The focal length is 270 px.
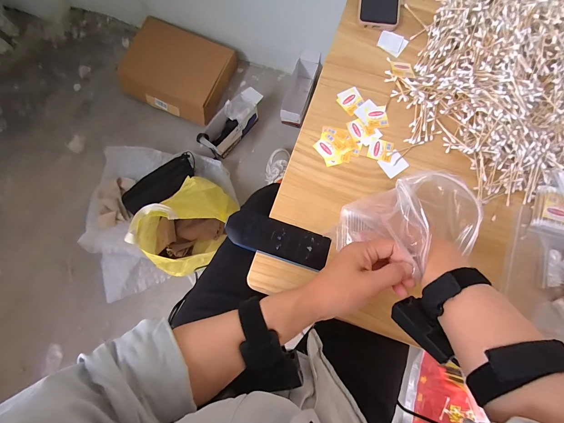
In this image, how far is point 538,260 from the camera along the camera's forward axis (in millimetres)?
441

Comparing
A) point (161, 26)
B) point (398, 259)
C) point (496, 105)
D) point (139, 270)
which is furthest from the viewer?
point (161, 26)

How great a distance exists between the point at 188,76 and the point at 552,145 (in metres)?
1.217

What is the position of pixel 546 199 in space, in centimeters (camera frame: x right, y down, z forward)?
(44.6, -2.0, 45.5)

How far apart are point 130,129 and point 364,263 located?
1215 millimetres

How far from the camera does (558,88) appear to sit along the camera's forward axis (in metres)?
0.504

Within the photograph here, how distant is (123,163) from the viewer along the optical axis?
0.975 metres

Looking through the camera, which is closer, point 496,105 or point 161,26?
point 496,105

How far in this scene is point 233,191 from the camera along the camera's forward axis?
3.300 ft

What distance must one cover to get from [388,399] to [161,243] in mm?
707

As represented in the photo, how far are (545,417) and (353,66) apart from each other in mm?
539

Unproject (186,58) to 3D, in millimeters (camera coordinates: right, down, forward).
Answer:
(-409, -655, 1159)

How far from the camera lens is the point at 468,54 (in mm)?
506

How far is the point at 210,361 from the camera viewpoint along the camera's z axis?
237 mm

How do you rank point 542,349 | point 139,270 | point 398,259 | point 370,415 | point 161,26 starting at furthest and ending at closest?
point 161,26 > point 139,270 > point 370,415 > point 398,259 > point 542,349

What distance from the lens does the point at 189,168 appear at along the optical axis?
94.7 centimetres

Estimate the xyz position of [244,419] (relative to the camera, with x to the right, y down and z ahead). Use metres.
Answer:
(-0.025, 0.137, 0.178)

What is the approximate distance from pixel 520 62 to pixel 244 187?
79.1cm

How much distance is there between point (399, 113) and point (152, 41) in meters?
1.050

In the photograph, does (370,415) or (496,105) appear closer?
(370,415)

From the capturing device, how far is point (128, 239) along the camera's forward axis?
646 millimetres

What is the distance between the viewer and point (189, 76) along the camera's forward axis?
1173 mm

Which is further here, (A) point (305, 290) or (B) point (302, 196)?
(B) point (302, 196)
